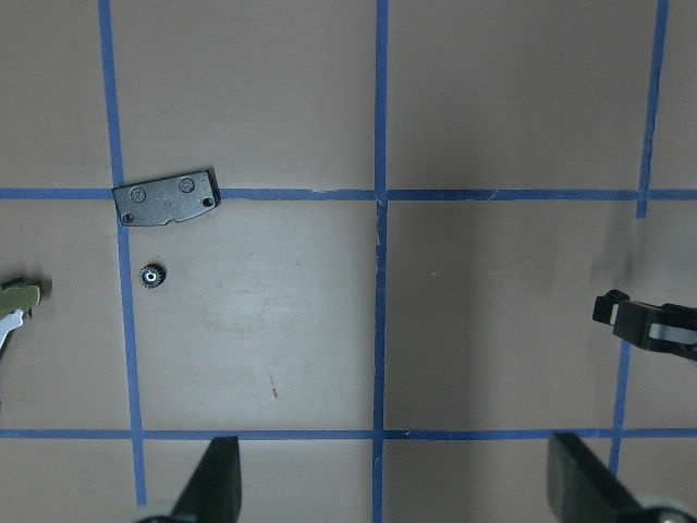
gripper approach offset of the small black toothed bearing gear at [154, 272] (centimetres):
31.0
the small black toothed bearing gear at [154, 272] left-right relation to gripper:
left
